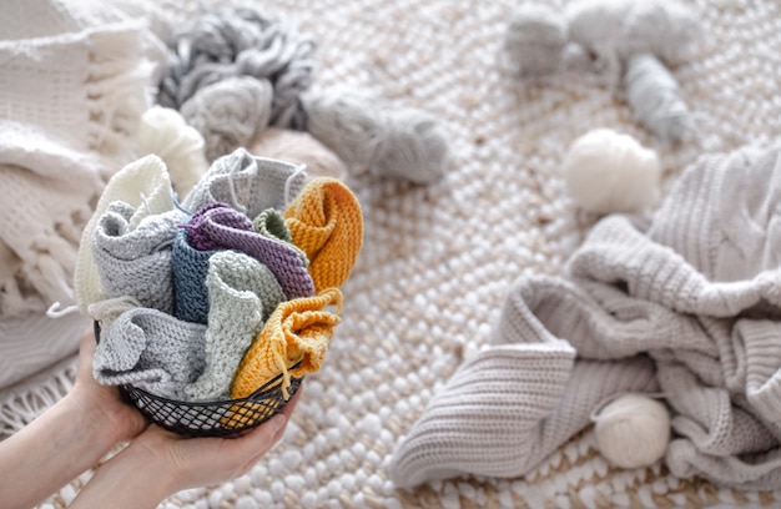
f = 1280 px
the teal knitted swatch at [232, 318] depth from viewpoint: 103.8 cm
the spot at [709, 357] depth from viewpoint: 130.1 cm
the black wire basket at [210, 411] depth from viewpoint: 106.5 cm
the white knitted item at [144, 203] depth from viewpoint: 109.2 cm
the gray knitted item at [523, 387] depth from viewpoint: 127.6 cm
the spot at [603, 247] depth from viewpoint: 137.3 cm
